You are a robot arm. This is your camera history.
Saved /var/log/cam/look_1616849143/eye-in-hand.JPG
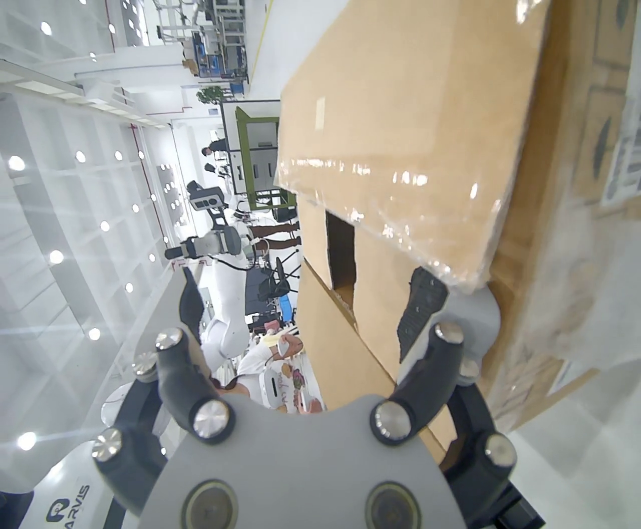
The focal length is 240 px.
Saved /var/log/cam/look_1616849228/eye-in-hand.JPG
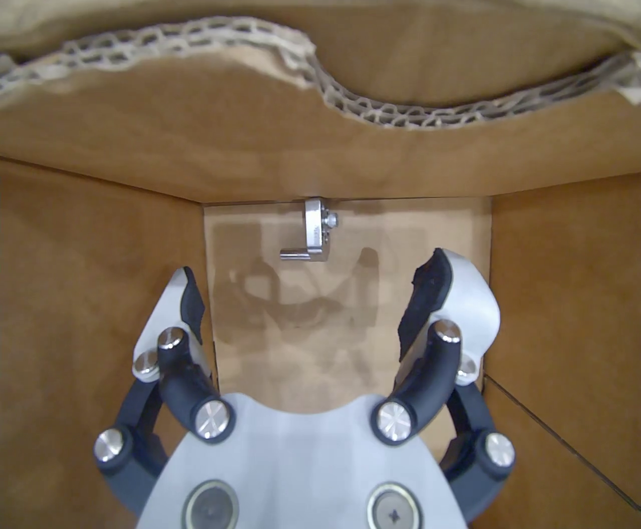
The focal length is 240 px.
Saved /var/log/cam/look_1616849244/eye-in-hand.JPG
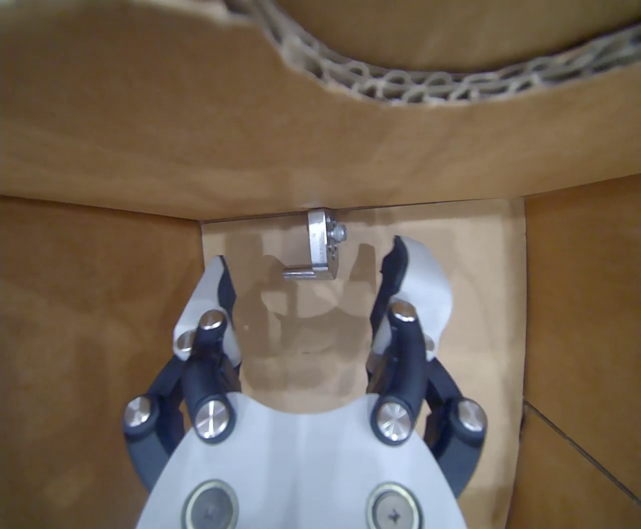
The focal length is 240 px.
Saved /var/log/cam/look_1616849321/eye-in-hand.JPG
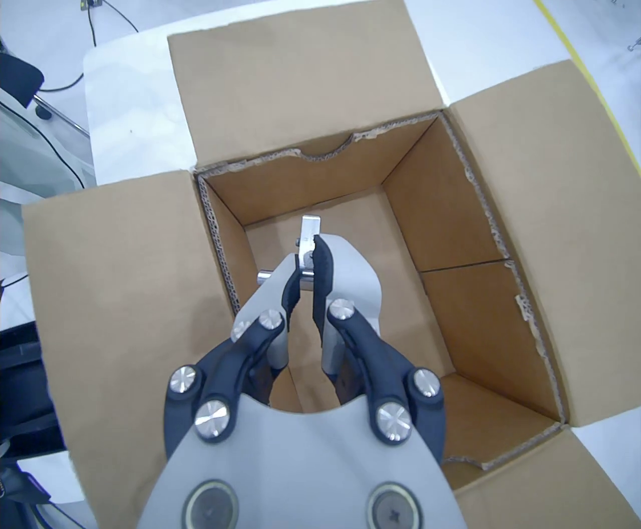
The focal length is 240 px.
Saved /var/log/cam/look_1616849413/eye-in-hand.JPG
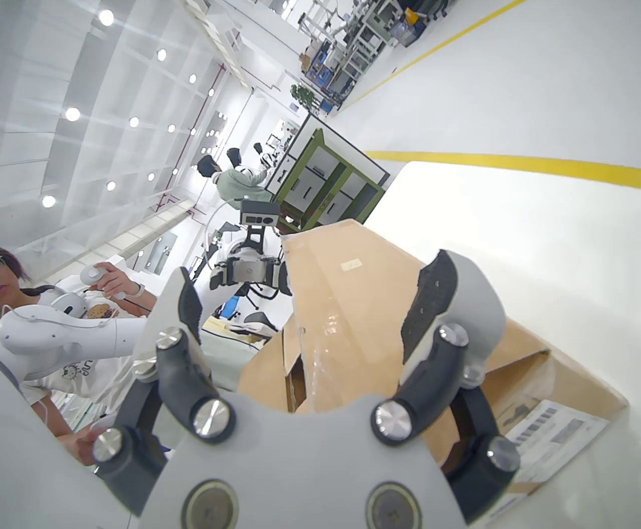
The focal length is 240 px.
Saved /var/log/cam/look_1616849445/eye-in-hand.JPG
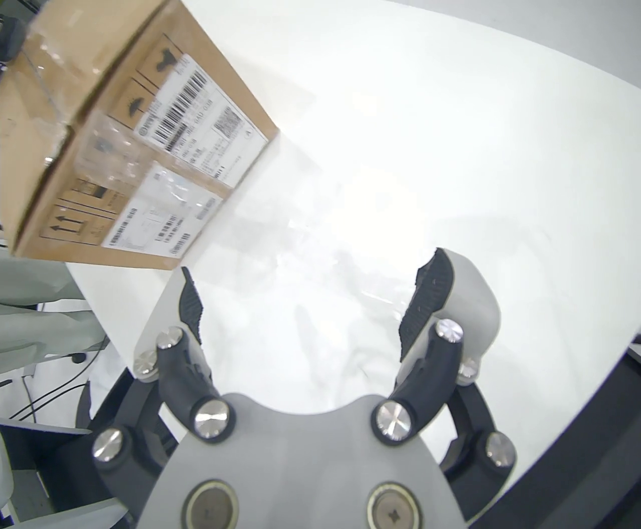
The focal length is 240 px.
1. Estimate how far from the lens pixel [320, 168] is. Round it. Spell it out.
Twenty-six centimetres
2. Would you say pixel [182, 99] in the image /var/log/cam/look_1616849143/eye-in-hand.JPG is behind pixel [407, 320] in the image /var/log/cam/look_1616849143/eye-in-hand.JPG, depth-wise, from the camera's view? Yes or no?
Yes
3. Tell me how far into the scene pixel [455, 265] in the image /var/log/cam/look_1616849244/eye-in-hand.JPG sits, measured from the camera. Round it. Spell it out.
Sixteen centimetres
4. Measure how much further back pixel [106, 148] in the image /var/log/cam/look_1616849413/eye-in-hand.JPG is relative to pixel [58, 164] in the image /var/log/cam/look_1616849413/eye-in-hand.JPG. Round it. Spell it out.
Sixty-six centimetres
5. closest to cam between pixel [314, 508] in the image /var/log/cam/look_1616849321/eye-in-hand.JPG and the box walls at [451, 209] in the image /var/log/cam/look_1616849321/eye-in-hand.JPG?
Pixel [314, 508] in the image /var/log/cam/look_1616849321/eye-in-hand.JPG
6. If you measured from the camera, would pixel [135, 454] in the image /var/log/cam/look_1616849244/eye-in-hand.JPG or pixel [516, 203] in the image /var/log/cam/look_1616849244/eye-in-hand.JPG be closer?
Pixel [135, 454] in the image /var/log/cam/look_1616849244/eye-in-hand.JPG
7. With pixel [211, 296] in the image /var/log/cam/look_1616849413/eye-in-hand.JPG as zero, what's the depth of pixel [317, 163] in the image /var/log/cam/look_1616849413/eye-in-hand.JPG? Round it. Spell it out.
One hundred twenty-one centimetres
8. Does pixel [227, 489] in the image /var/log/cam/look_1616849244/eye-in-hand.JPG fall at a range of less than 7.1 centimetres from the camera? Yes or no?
Yes
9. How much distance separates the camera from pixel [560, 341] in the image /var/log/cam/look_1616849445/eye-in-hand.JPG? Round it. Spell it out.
Seventeen centimetres
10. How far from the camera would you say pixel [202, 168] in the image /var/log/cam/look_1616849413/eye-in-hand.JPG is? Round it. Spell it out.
Two hundred fifty centimetres
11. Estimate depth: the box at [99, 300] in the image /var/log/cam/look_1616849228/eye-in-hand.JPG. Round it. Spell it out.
Ten centimetres
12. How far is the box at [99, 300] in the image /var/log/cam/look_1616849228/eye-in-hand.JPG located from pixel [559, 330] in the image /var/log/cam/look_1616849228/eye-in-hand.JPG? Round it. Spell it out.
Twenty-three centimetres
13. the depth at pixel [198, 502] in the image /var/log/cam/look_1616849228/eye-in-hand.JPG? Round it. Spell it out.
Five centimetres
